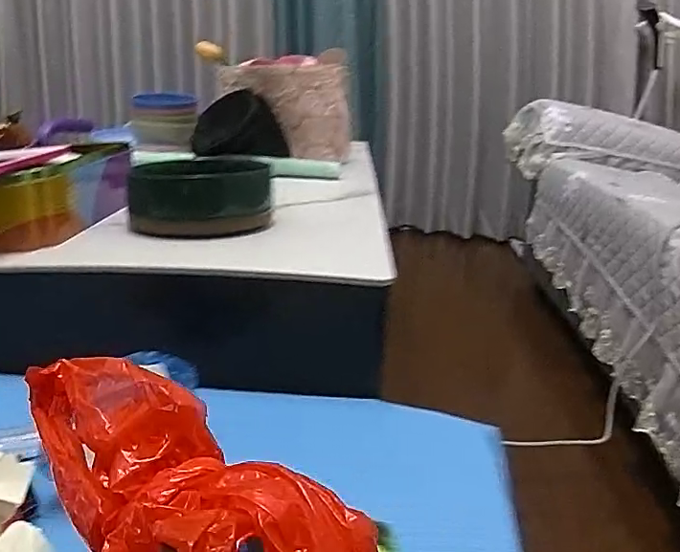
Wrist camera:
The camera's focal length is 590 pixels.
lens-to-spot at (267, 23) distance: 211.4 cm.
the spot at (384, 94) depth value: 217.1 cm.
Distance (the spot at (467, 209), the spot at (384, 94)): 54.7 cm.
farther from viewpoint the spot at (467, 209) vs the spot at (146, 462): The spot at (467, 209).
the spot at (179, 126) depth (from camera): 94.6 cm.
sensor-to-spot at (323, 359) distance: 45.6 cm.
